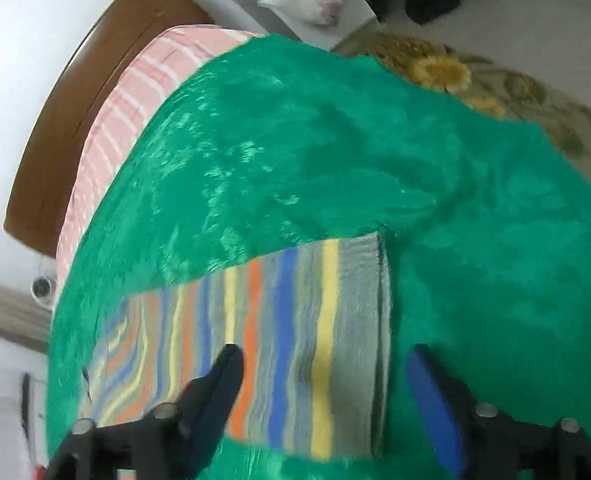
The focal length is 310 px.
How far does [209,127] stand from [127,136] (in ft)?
3.043

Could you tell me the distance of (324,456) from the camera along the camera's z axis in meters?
0.122

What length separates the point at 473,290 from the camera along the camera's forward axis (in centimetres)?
12.2

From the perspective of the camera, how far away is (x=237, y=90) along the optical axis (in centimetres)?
43.5

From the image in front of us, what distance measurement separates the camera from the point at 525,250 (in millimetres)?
118

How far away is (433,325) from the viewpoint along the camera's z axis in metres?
0.124

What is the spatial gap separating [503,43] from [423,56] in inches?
13.59

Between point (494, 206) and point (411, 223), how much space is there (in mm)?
49

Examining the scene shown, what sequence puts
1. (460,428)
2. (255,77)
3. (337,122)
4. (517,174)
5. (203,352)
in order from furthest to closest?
1. (255,77)
2. (337,122)
3. (203,352)
4. (517,174)
5. (460,428)

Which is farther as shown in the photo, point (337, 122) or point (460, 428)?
point (337, 122)

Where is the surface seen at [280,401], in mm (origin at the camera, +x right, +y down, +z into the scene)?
(-9, 87, 147)

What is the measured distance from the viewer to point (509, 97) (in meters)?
0.687

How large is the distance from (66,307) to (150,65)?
1009mm

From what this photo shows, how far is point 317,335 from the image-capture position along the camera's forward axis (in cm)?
14.9

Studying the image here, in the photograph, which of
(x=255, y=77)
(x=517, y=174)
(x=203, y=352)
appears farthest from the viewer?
(x=255, y=77)

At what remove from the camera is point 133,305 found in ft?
1.068

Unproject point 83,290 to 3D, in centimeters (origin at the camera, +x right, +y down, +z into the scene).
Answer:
(-56.7, 11.6, 65.5)

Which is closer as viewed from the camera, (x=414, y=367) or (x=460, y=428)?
(x=460, y=428)

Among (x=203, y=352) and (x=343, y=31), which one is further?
(x=343, y=31)

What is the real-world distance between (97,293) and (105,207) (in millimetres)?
382

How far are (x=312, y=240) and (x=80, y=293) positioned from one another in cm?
81.0

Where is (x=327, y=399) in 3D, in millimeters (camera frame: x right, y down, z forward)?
(14, 78, 133)

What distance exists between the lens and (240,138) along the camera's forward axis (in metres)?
0.315
